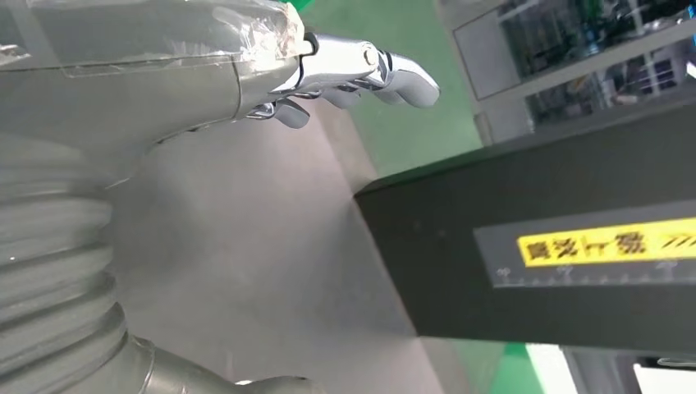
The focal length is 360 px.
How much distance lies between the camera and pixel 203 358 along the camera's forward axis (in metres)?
0.183

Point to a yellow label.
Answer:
(607, 245)

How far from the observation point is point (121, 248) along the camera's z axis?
0.162m

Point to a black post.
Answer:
(493, 246)
